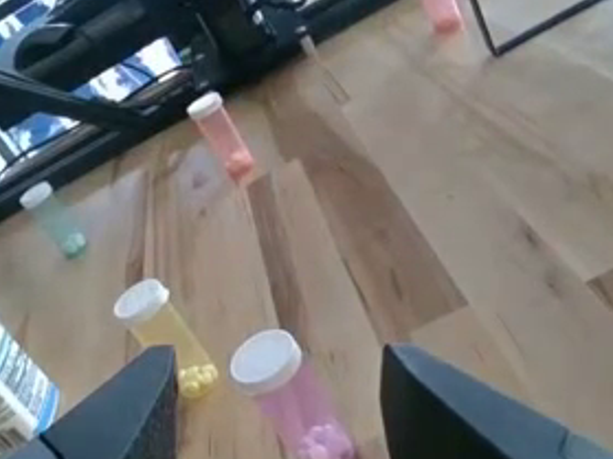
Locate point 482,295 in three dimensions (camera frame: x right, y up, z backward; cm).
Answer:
(7.7, -3.0, -33.0)

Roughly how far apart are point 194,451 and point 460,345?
5.11 inches

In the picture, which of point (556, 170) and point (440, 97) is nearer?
point (556, 170)

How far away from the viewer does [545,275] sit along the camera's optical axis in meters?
0.324

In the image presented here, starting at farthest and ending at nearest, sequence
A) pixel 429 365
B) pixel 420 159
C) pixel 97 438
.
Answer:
pixel 420 159 > pixel 429 365 > pixel 97 438

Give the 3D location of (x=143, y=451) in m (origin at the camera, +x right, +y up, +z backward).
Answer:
(-0.017, -0.024, -0.073)

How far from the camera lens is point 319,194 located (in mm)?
470

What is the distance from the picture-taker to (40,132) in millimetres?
849

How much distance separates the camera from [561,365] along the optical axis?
0.281m

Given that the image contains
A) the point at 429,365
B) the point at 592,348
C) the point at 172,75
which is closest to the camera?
the point at 429,365

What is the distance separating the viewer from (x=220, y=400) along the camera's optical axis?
34.6 centimetres

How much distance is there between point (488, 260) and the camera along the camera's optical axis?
347 millimetres

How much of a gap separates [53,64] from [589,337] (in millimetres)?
920

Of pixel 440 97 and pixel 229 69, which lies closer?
pixel 440 97

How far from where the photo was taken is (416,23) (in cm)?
64.1

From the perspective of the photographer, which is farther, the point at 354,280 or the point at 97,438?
the point at 354,280

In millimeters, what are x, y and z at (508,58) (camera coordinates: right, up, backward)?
(135, 116, -506)

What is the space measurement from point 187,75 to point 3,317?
12.77 inches

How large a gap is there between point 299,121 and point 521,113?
0.633 ft

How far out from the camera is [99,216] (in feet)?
2.024

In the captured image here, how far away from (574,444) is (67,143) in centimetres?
76.1

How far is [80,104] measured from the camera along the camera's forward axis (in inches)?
27.63

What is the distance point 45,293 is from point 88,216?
110mm
